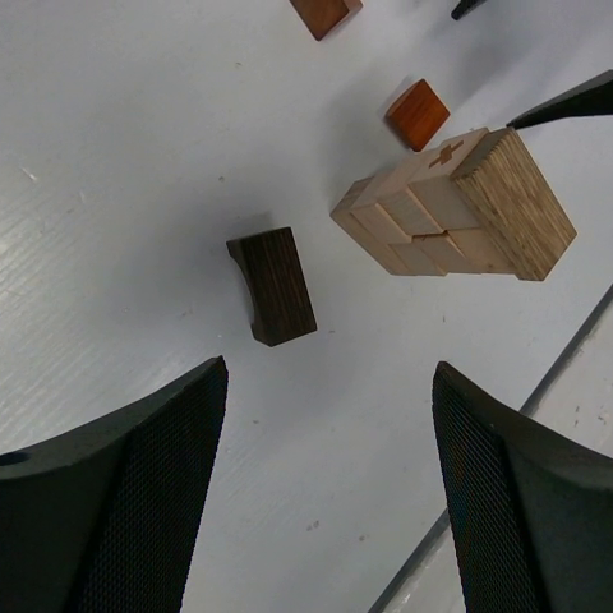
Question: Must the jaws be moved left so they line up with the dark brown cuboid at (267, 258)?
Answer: yes

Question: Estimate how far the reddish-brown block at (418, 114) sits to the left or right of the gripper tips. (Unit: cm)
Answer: right 4.8cm

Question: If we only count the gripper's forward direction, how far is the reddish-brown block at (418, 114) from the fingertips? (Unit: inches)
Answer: around 8.4in

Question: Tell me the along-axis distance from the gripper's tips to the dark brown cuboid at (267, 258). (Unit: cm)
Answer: around 10.7cm

